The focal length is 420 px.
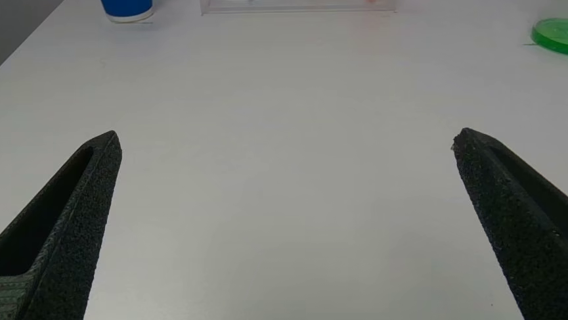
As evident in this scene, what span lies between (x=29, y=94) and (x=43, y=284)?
38.0 centimetres

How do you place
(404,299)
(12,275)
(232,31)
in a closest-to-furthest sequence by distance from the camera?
(12,275)
(404,299)
(232,31)

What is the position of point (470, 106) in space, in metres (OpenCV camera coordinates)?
(0.161, -0.047, 0.374)

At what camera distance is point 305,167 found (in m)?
0.313

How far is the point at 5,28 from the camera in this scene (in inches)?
29.44

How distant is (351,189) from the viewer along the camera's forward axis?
11.65 inches

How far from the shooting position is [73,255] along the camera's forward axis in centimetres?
8.4

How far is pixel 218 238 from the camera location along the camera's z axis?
26.3cm

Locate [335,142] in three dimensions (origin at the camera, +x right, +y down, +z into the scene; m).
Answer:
(0.040, -0.013, 0.334)

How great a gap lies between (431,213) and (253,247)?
4.63 inches

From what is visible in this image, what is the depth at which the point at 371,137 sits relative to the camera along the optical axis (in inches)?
13.35

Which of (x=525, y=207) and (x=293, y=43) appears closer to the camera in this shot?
(x=525, y=207)

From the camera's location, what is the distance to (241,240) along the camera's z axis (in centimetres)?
26.2

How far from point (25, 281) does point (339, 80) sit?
36.0 cm

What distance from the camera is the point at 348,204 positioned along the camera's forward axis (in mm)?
286

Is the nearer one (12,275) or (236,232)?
(12,275)

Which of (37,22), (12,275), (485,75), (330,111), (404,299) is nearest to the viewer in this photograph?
(12,275)

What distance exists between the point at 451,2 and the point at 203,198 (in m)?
0.436

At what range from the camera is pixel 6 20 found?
2.420 feet

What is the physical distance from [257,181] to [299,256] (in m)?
0.070

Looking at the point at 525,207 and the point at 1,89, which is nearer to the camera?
the point at 525,207

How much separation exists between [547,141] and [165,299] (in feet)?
1.000

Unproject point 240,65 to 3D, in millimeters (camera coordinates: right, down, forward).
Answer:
(-44, -95, 424)
